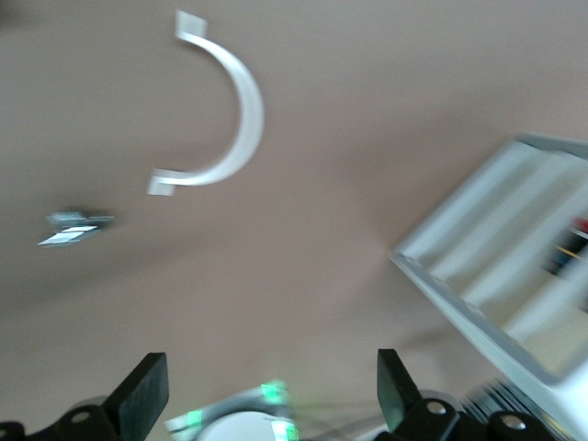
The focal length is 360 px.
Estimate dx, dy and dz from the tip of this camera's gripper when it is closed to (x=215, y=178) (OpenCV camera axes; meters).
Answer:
(-0.090, -0.119, 0.276)

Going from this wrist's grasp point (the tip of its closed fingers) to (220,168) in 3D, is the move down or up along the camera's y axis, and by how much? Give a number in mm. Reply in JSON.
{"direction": "up", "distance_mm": 130}

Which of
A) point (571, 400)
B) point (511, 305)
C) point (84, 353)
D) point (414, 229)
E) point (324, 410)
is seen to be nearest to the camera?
point (571, 400)

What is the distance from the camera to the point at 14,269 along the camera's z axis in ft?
1.36

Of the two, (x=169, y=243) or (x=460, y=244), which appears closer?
(x=169, y=243)

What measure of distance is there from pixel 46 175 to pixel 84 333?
0.720ft

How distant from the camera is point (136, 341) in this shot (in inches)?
19.76

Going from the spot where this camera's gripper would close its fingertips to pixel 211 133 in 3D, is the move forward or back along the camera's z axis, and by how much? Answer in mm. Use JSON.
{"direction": "forward", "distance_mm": 257}

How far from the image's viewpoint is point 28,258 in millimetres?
415

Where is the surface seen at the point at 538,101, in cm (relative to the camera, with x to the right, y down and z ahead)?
(37.2, -18.9, 54.3)

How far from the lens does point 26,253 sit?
412 mm

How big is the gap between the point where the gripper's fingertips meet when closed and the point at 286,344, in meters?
0.44

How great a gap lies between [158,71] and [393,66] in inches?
11.24

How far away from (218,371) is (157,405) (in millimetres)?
464

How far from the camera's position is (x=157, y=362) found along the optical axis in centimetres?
13.9

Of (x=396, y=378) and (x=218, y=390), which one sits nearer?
(x=396, y=378)

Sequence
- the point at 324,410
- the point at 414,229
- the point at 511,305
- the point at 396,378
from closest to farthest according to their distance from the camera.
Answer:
the point at 396,378, the point at 511,305, the point at 414,229, the point at 324,410

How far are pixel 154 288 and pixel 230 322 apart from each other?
124 mm

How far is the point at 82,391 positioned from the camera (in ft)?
1.67

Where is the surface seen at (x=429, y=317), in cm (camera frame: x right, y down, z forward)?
(25.0, 17.5, 67.0)

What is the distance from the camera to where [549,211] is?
0.43 meters

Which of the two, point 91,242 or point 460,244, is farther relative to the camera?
point 460,244

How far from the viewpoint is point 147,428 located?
130mm

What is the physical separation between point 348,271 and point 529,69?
1.312 feet

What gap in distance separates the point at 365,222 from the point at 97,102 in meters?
0.38

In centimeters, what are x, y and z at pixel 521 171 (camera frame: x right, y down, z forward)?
(34.4, -8.1, 54.0)

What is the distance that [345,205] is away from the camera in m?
0.52
